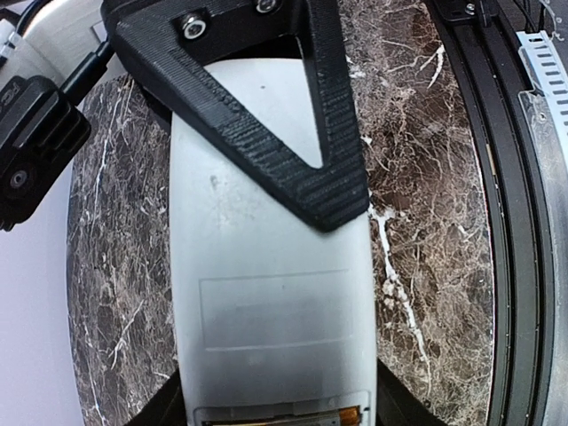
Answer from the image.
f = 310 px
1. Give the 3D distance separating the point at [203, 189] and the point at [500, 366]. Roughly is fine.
Best guess: 28cm.
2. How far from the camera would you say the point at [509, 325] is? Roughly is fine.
Looks like 20cm.
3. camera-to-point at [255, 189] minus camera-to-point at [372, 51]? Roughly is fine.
Just about -21cm.
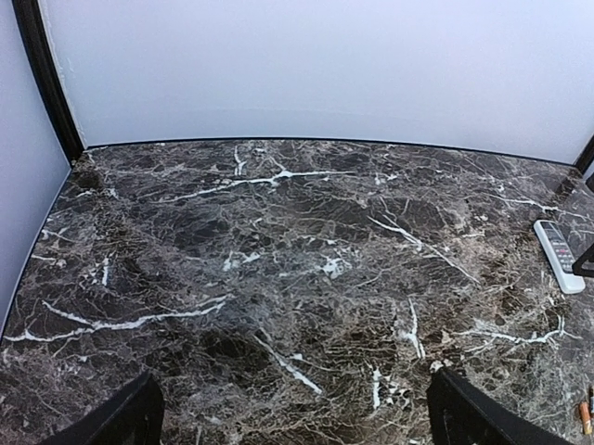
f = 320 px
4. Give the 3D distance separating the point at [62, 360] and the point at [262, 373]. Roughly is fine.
Best guess: 21cm.
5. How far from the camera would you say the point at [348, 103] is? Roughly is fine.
Looks like 50cm.
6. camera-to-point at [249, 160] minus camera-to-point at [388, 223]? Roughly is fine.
Just about 7cm.
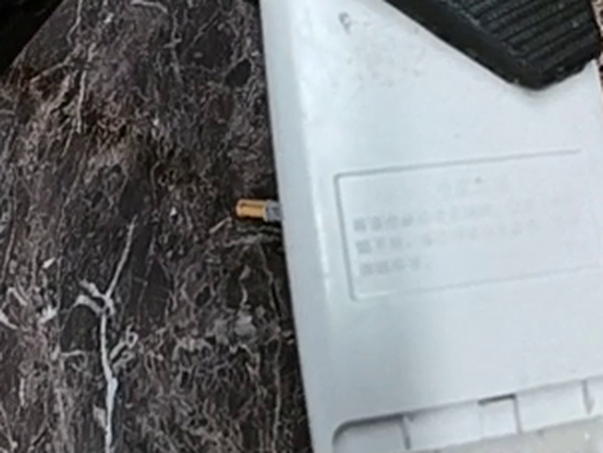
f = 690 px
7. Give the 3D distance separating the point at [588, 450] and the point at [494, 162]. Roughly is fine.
Best guess: 5cm.
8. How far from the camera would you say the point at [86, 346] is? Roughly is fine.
Looks like 35cm.
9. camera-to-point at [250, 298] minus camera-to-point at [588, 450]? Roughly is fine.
Just about 21cm.
